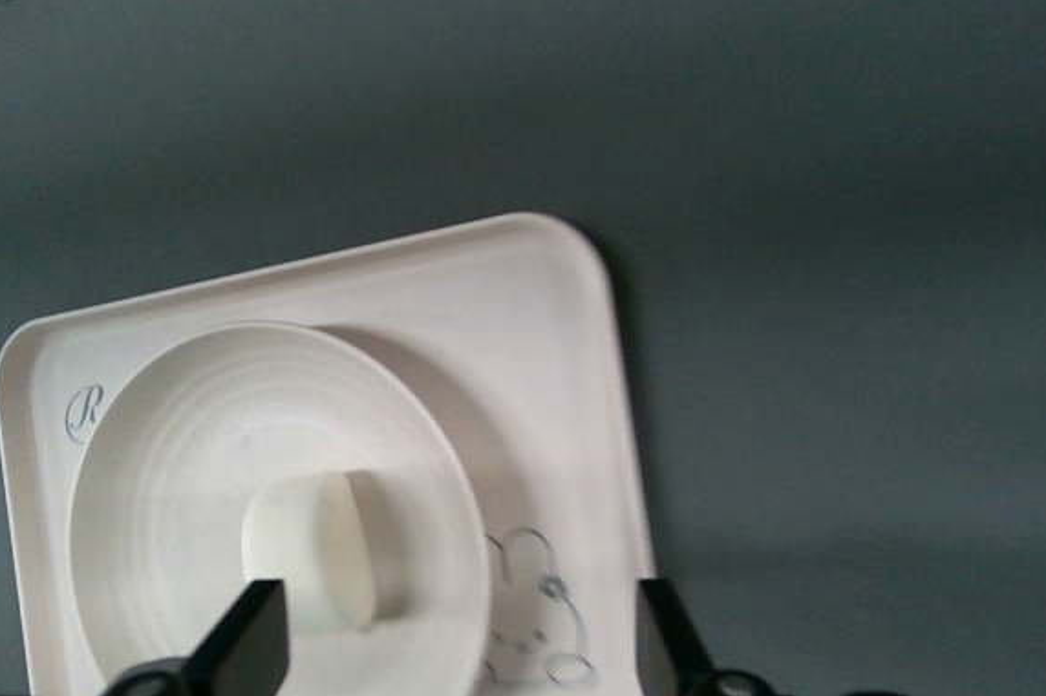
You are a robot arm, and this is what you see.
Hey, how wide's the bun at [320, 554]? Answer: 5.0 cm
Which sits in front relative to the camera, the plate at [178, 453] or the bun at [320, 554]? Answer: The bun
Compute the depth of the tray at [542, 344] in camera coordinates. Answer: 28.0 cm
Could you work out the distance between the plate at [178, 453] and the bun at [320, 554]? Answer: 10.3 cm
